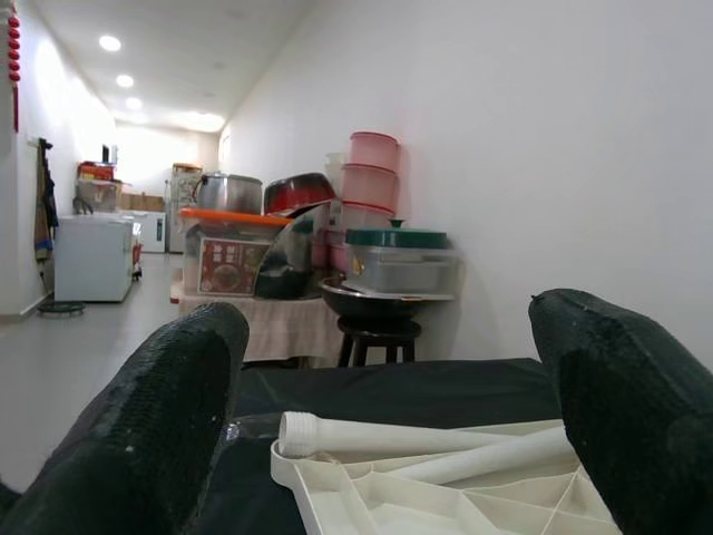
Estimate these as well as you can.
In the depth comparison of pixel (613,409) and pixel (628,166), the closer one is pixel (613,409).
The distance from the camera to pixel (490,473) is five hundred fifty-four millimetres.
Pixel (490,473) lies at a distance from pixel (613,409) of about five hundred forty-five millimetres.
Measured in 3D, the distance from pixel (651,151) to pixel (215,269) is one thousand one hundred sixty-one millimetres.
